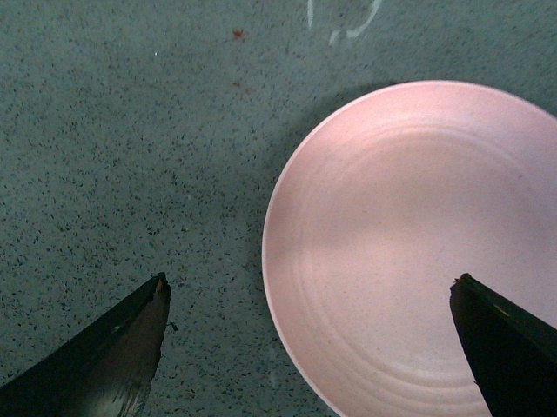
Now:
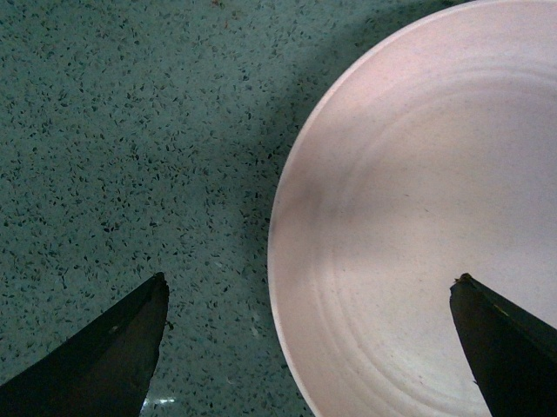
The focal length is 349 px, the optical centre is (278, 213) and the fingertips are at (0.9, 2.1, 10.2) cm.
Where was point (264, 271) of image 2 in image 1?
[261, 264]
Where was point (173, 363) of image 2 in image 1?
[191, 334]
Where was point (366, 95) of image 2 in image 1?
[334, 142]
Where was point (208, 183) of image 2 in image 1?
[224, 202]
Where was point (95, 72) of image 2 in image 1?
[152, 127]
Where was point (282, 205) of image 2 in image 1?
[273, 213]
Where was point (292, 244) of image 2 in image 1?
[281, 242]
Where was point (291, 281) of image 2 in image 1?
[280, 269]
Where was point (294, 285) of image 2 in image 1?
[282, 272]
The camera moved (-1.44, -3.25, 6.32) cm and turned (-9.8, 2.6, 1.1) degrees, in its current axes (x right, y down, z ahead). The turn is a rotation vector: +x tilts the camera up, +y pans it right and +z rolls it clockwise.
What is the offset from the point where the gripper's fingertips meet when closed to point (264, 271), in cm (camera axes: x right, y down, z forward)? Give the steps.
In image 1: (261, 264)
Lens distortion: small
Without the rotation = (261, 264) rotated by (9.8, -2.6, -1.1) degrees = (246, 204)
Shift in y = 204 - 271 = -67 px
Pixels from centre = 204 - 213 = -9 px
Depth = (focal length * move down - pixels from centre * move ahead) / shift = (349 * (-3.25) - (-9) * 6.32) / (-67) = (-1134.25 - (-56.88)) / (-67) = -1077.37 / (-67) = 16.1 cm
Right of the camera = (x - centre x) * depth / focal length = (264 - 278) * 16.1 / 349 = -0.6 cm
Down from the camera = (y - centre y) * depth / focal length = (271 - 213) * 16.1 / 349 = 2.7 cm
From the fingertips = (right, down, depth) - fingertips = (-0.6, 2.7, 16.1) - (0.9, 2.1, 10.2) = (-1.5, 0.6, 5.9) cm
Is that point where the fingertips would close? no
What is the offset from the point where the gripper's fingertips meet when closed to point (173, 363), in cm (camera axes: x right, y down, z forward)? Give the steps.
In image 1: (191, 334)
Lens distortion: small
Without the rotation = (191, 334) rotated by (9.8, -2.6, -1.1) degrees = (180, 273)
Shift in y = 273 - 363 = -90 px
Pixels from centre = 273 - 213 = 60 px
Depth = (focal length * move down - pixels from centre * move ahead) / shift = (349 * (-3.25) - 60 * 6.32) / (-90) = (-1134.25 - 379.2) / (-90) = -1513.45 / (-90) = 16.8 cm
Right of the camera = (x - centre x) * depth / focal length = (173 - 278) * 16.8 / 349 = -5.1 cm
Down from the camera = (y - centre y) * depth / focal length = (363 - 213) * 16.8 / 349 = 7.2 cm
From the fingertips = (right, down, depth) - fingertips = (-5.1, 7.2, 16.8) - (0.9, 2.1, 10.2) = (-6.0, 5.1, 6.6) cm
Is that point where the fingertips would close? no
